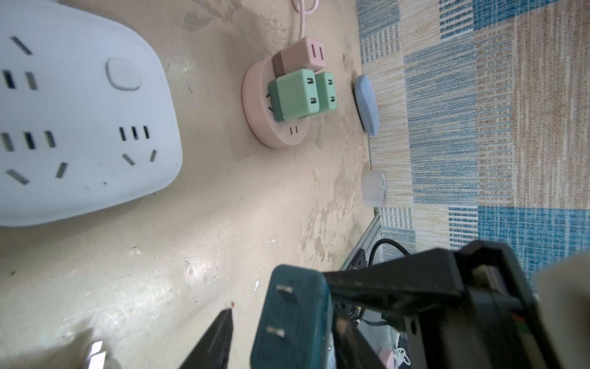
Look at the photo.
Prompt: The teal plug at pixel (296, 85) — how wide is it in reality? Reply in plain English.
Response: The physical width of the teal plug at pixel (296, 85) comes out to 0.040 m.

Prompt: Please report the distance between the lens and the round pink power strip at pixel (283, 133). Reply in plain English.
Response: The camera sees the round pink power strip at pixel (283, 133) at a depth of 0.243 m.

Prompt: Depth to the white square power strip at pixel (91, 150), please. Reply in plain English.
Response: From the look of it, the white square power strip at pixel (91, 150) is 0.109 m from the camera.

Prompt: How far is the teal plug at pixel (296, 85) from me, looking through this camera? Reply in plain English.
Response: In this image, the depth of the teal plug at pixel (296, 85) is roughly 0.204 m.

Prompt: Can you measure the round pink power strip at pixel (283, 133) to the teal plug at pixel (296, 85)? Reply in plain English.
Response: Straight-line distance, the round pink power strip at pixel (283, 133) to the teal plug at pixel (296, 85): 0.055 m.

